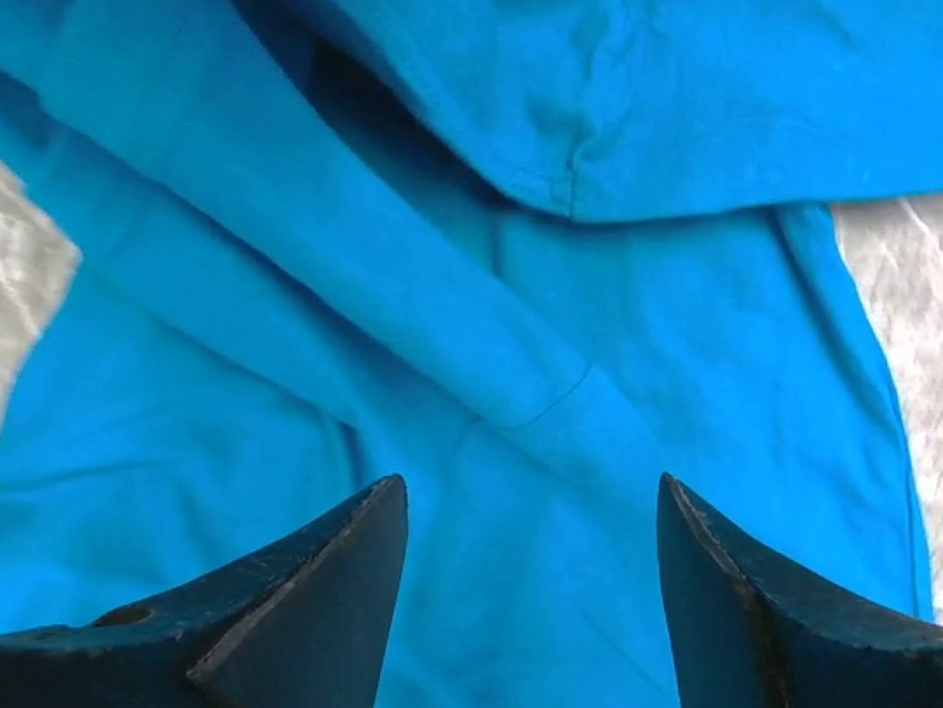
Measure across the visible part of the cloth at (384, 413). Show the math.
Physical size ≈ 29.6 cm
Edges: (7, 413), (898, 413)
Size in pixels = 898 − 7 = 891 px
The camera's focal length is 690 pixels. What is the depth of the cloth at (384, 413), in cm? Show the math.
Depth = focal length × physical size / size in pixels = 690 × 29.6 / 891 = 22.9 cm
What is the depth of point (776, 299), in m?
0.235
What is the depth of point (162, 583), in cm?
22.1
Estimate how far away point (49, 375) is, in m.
0.207
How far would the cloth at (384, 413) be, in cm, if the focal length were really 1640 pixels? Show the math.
Depth = focal length × physical size / size in pixels = 1640 × 29.6 / 891 = 54.5 cm
